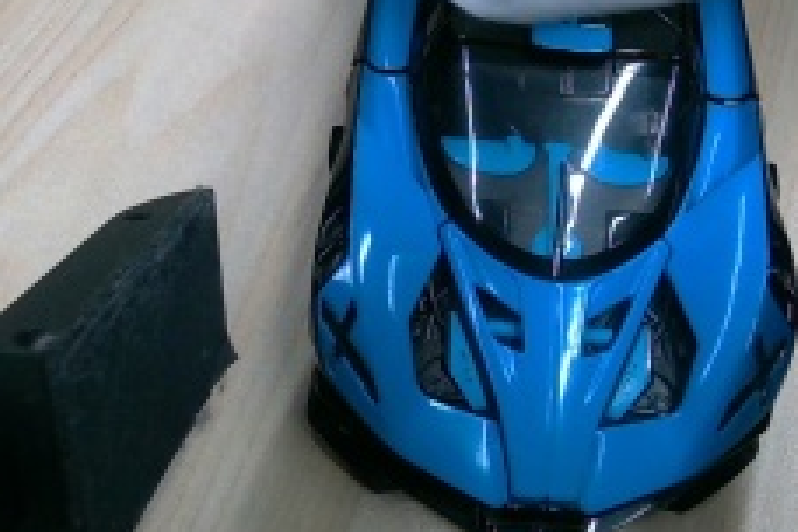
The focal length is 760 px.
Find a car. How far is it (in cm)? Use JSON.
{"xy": [554, 302], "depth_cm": 10.5}
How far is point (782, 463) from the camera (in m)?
0.117
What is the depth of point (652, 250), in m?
0.108
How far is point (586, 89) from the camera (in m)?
0.115
